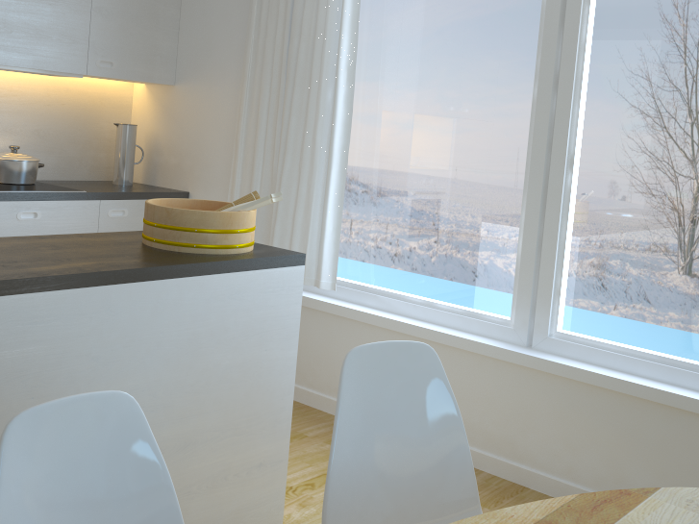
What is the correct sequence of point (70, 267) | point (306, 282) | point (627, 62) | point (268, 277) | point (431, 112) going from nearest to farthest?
point (70, 267), point (268, 277), point (627, 62), point (431, 112), point (306, 282)

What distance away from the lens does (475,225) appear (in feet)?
12.4

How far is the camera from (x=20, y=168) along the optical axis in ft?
14.0

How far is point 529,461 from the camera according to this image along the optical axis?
3.60 metres

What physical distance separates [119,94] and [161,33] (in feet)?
1.75

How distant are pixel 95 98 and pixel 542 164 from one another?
2714mm

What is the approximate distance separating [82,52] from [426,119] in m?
1.85

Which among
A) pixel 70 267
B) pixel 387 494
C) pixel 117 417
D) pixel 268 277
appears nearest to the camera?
pixel 117 417

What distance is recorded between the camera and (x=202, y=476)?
106 inches

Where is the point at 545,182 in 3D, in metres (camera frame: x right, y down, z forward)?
(0.81, -0.33, 3.54)

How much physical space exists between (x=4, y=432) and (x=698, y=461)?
2.59 meters

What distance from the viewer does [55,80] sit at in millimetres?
4645

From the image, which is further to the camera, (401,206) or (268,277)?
(401,206)

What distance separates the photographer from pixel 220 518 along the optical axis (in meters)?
2.80

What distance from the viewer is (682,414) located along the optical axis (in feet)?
10.5

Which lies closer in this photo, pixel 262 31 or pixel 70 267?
pixel 70 267

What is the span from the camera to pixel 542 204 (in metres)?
3.55

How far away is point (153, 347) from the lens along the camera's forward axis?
2.45 metres

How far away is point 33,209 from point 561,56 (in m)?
2.54

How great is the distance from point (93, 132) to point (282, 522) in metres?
2.79

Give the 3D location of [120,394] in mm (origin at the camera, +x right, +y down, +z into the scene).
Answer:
(-402, 232, 1509)

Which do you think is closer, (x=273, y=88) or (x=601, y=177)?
(x=601, y=177)

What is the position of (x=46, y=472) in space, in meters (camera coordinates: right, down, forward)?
(-0.49, 0.34, 1.40)
